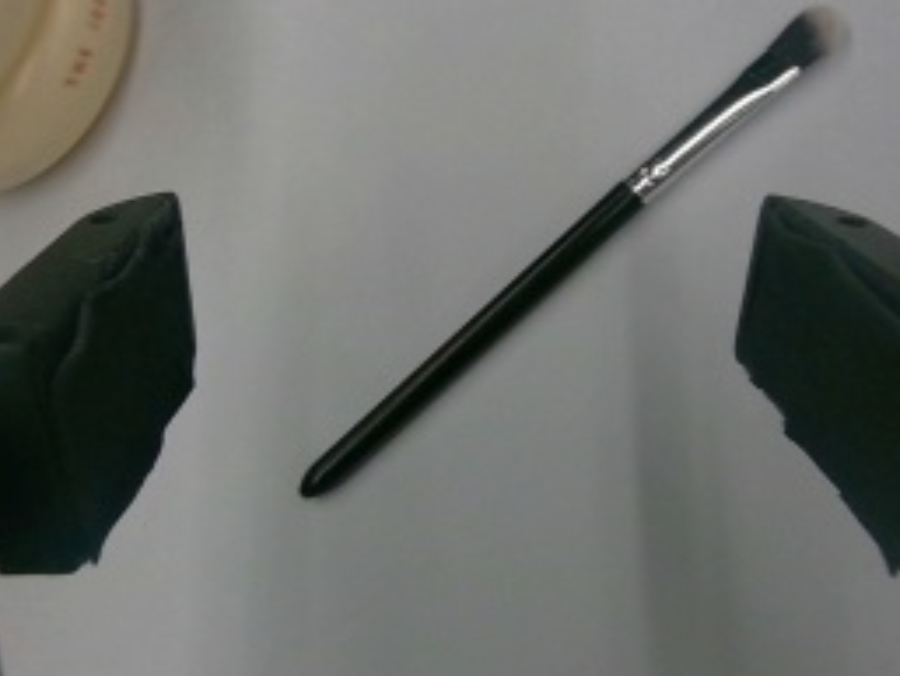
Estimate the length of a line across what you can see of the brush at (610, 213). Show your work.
Physical size: about 15.9 cm
Edge pixels: (298, 490), (833, 17)
Apparent size = sqrt((833 - 298)^2 + (490 - 17)^2) = 714 px
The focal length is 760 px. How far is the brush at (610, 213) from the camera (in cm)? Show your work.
Distance = focal length * physical size / apparent size = 760 * 15.9 / 714 = 16.9 cm
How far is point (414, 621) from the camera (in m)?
0.171
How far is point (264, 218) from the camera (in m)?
0.204
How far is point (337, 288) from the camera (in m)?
0.192
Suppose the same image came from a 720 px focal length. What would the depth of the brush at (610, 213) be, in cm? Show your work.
Distance = focal length * physical size / apparent size = 720 * 15.9 / 714 = 16.0 cm
